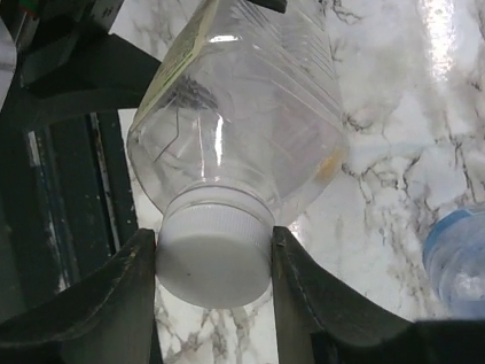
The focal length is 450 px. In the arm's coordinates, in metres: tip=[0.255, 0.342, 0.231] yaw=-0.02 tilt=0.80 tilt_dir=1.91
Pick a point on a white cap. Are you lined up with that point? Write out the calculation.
White cap: pixel (214, 271)
Spot straight below the gripper: (216, 238)
Gap right in the picture ~ 0.002 m
Gap up in the picture ~ -0.009 m
Picture right, in the arm's axes = (cos(yaw), sin(yaw)) = (cos(-0.02), sin(-0.02)) = (1.000, -0.020)
Picture up, in the arm's axes = (-sin(yaw), cos(yaw)) = (0.020, 1.000)
Move = gap right * picture right + gap up * picture up = 0.002 * (1.000, -0.020) + (-0.009) * (0.020, 1.000) = (0.002, -0.009) m
New position = tip + move = (0.255, 0.342) + (0.002, -0.009) = (0.257, 0.333) m
Length of the move = sqrt(0.002**2 + (-0.009)**2) = 0.009 m
Lined up (within 0.02 m)? 0.009 < 0.02, so yes
